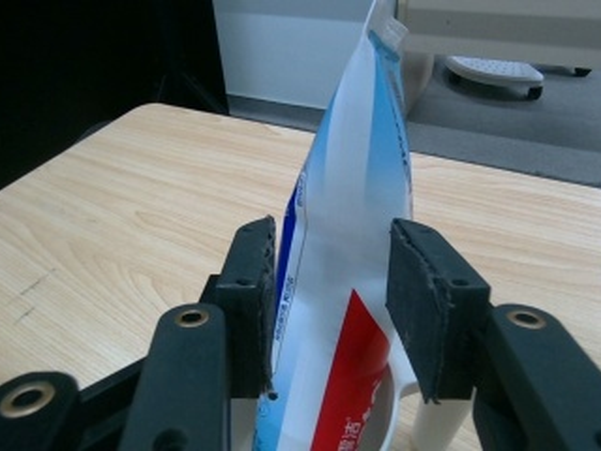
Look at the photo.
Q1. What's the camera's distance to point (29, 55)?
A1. About 122.7 cm.

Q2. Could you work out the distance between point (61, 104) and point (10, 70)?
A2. About 18.6 cm.

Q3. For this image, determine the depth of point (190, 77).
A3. About 149.1 cm.

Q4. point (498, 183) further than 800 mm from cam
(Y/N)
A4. N.

